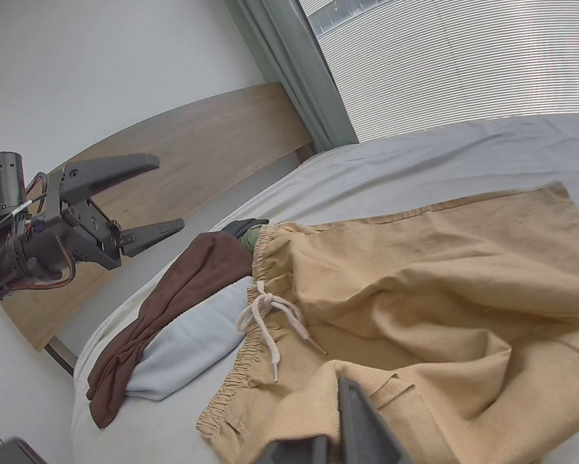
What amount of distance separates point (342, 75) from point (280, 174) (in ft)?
1.915

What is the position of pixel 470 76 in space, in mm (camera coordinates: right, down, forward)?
(688, -663, 664)

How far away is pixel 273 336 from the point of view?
0.720 ft

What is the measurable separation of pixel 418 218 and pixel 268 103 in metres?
1.087

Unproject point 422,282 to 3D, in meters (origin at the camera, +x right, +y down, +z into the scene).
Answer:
(0.084, 0.031, 0.128)

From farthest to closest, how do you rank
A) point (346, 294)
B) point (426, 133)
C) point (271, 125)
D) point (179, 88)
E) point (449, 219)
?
1. point (271, 125)
2. point (179, 88)
3. point (426, 133)
4. point (449, 219)
5. point (346, 294)

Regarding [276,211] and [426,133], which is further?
[426,133]

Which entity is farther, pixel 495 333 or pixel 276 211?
pixel 276 211

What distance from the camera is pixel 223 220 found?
82.1 cm

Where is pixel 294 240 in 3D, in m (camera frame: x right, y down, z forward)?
(0.005, 0.009, 0.260)

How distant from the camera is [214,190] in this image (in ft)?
3.011

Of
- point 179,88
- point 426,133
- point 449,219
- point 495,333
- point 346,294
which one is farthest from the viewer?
point 179,88

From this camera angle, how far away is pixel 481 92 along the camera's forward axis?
66.7 cm

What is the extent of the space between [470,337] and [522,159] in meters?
0.435

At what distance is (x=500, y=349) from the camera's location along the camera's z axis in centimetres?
8.2

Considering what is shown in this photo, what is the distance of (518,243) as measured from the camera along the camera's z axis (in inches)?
6.45

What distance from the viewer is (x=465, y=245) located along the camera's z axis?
19.1 centimetres

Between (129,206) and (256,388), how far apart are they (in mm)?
782

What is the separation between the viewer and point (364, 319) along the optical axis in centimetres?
15.5

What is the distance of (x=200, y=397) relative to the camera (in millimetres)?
219

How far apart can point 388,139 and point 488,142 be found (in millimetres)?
508

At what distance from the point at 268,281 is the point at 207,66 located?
1150 mm

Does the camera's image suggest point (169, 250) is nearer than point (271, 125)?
Yes
